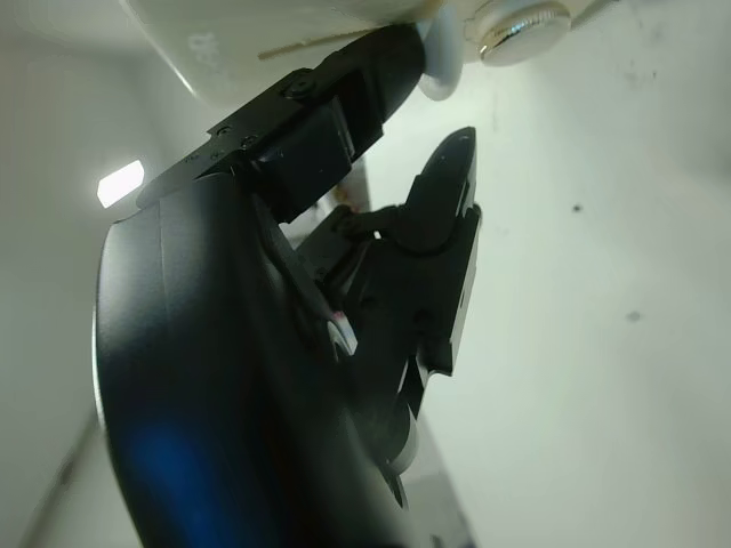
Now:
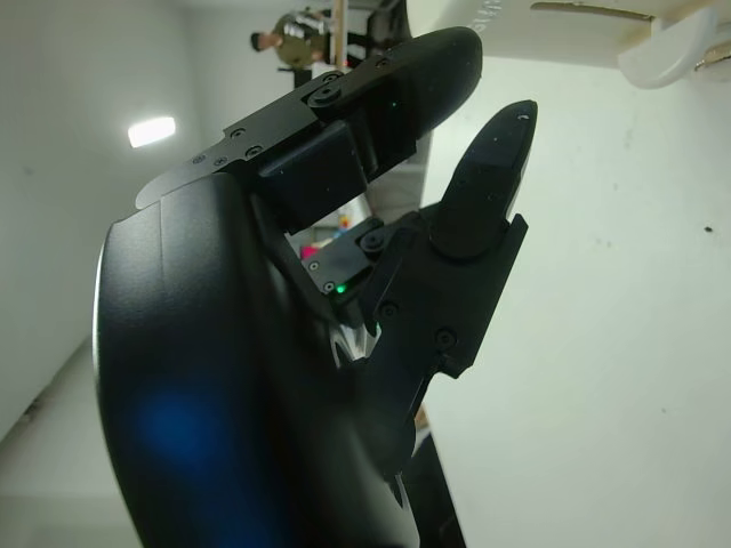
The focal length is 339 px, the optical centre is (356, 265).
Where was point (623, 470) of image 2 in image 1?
[547, 492]
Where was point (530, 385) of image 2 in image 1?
[459, 406]
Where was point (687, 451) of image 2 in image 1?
[586, 475]
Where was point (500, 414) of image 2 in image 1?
[450, 436]
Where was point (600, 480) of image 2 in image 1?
[535, 501]
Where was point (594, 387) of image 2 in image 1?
[500, 408]
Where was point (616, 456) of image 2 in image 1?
[537, 478]
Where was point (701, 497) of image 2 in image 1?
[614, 523]
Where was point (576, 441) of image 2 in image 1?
[506, 462]
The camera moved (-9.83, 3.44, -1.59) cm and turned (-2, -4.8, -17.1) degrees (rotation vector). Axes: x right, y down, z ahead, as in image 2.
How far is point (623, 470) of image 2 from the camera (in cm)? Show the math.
Match in image 1: (547, 492)
Lens distortion: small
Without the rotation = (547, 492) rotated by (2, 4.8, 17.1) degrees = (504, 535)
Parallax in x = 504 - 623 = -119 px
Pixels from centre = 504 - 356 = 148 px
Depth = (focal length · move right - pixels from centre · move ahead) / parallax = (339 · (-9.83) - 148 · (-1.59)) / (-119) = (-3332.37 - (-235.32)) / (-119) = -3097.05 / (-119) = 26.0 cm
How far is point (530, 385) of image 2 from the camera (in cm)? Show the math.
Match in image 1: (459, 406)
Lens distortion: small
Without the rotation = (459, 406) rotated by (2, 4.8, 17.1) degrees = (443, 424)
Parallax in x = 443 - 530 = -87 px
Pixels from centre = 443 - 356 = 87 px
Depth = (focal length · move right - pixels from centre · move ahead) / parallax = (339 · (-9.83) - 87 · (-1.59)) / (-87) = (-3332.37 - (-138.33)) / (-87) = -3194.04 / (-87) = 36.7 cm
